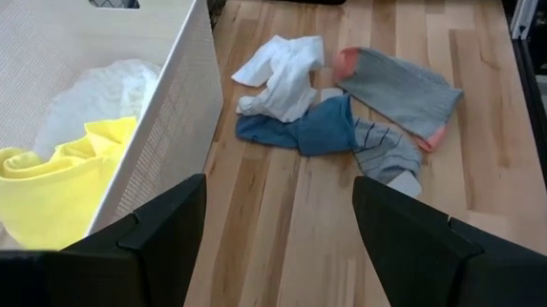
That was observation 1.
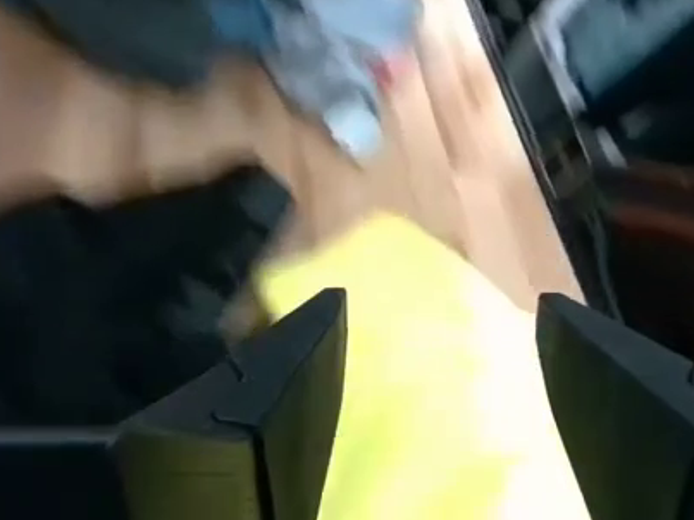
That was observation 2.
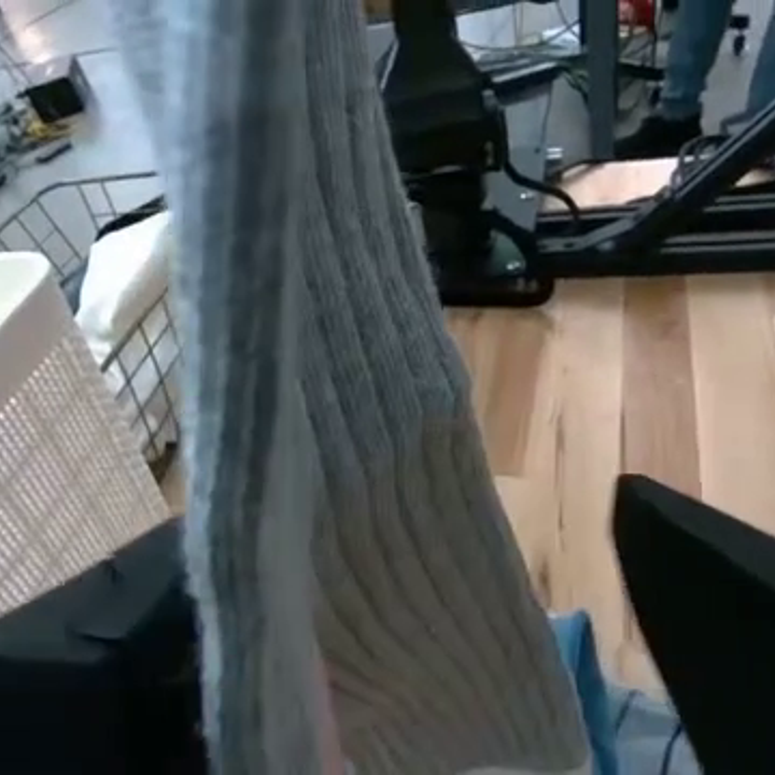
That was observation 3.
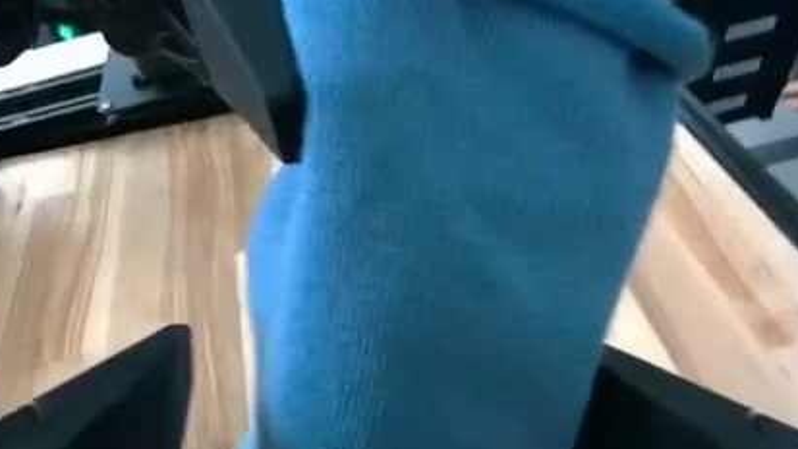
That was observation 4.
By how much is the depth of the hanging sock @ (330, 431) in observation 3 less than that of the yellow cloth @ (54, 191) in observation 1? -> 217 mm.
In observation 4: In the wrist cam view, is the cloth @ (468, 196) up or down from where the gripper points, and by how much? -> Up 38 mm.
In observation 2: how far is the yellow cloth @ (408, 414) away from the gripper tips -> About 161 mm.
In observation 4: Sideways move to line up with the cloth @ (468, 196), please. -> Right 7 mm.
